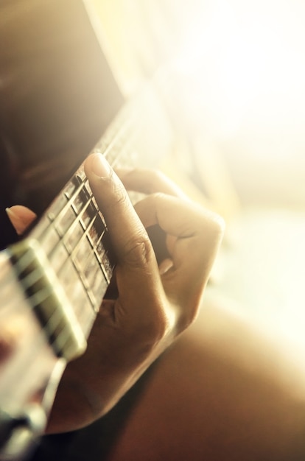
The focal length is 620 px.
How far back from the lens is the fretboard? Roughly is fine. I'd estimate 39 centimetres.
